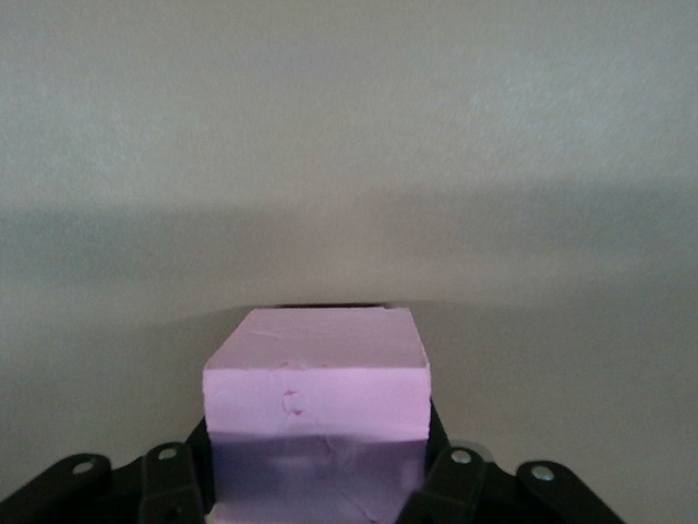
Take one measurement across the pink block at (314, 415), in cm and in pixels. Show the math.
Actual size ≈ 6.2 cm
Endpoints: (206, 415), (429, 415)
Apparent size = 429 - 206 = 223 px
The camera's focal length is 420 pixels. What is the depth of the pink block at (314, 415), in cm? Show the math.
Distance = focal length * actual size / apparent size = 420 * 6.2 / 223 = 11.7 cm
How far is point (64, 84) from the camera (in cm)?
16.3
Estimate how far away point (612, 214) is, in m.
0.182
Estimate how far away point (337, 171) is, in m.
0.173
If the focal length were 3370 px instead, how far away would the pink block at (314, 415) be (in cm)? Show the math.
Distance = focal length * actual size / apparent size = 3370 * 6.2 / 223 = 93.7 cm
